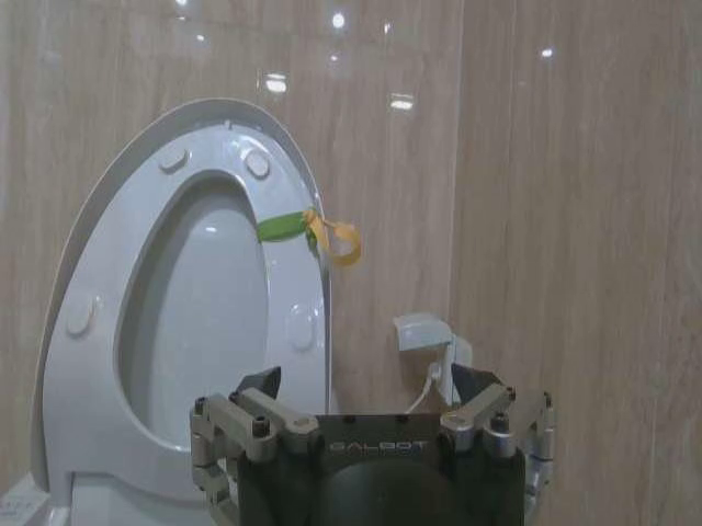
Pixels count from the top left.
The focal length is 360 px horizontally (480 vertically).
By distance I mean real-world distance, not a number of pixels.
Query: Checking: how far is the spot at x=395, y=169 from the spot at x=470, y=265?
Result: about 10.0 inches
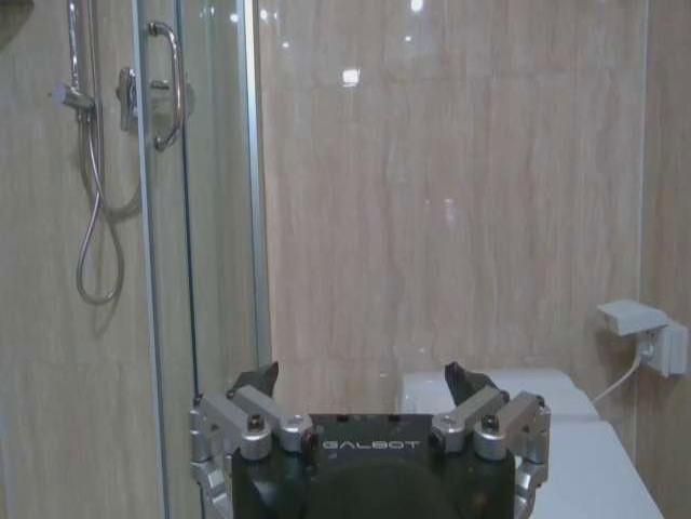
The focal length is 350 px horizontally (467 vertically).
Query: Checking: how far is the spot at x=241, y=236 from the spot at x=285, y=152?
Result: about 8.9 inches
